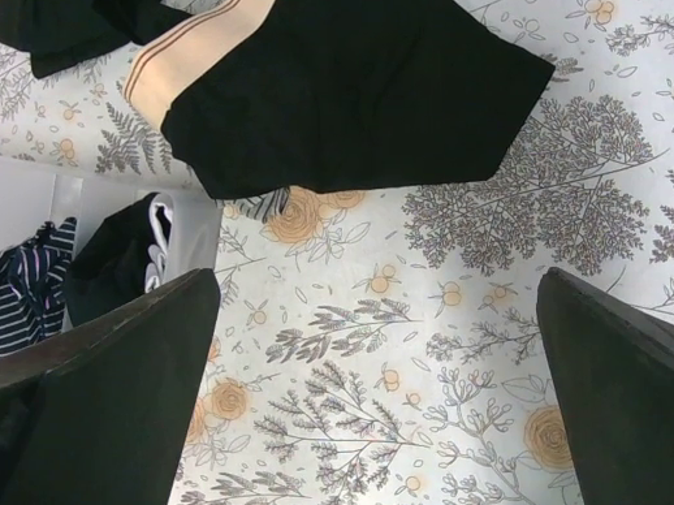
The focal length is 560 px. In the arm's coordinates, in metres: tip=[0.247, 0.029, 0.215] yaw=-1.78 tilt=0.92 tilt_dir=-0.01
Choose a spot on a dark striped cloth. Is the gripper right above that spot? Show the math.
Dark striped cloth: pixel (13, 296)
Going straight down, the gripper lands at: (467, 239)
Gap right in the image ≈ -0.275 m
Gap up in the image ≈ -0.033 m
Image right, in the arm's axes = (cos(yaw), sin(yaw)) = (cos(-1.78), sin(-1.78)) = (-0.208, -0.978)
Image up, in the arm's axes = (-sin(yaw), cos(yaw)) = (0.978, -0.208)
Move = gap right × image right + gap up × image up = -0.275 × (-0.208, -0.978) + (-0.033) × (0.978, -0.208) = (0.025, 0.276) m
Goal = tip + move = (0.247, 0.029) + (0.025, 0.276) = (0.272, 0.305) m
Length of the move = √(0.025² + 0.276²) = 0.277 m
Lined up (within 0.02 m)? 0.277 ≥ 0.02, so no
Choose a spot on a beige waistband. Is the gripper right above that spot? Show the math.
Beige waistband: pixel (178, 56)
Going straight down, the gripper lands at: (467, 239)
Gap right in the image ≈ -0.151 m
Gap up in the image ≈ 0.107 m
Image right, in the arm's axes = (cos(yaw), sin(yaw)) = (cos(-1.78), sin(-1.78)) = (-0.208, -0.978)
Image up, in the arm's axes = (-sin(yaw), cos(yaw)) = (0.978, -0.208)
Move = gap right × image right + gap up × image up = -0.151 × (-0.208, -0.978) + 0.107 × (0.978, -0.208) = (0.136, 0.125) m
Goal = tip + move = (0.247, 0.029) + (0.136, 0.125) = (0.383, 0.154) m
Length of the move = √(0.136² + 0.125²) = 0.185 m
Lined up (within 0.02 m)? 0.185 ≥ 0.02, so no
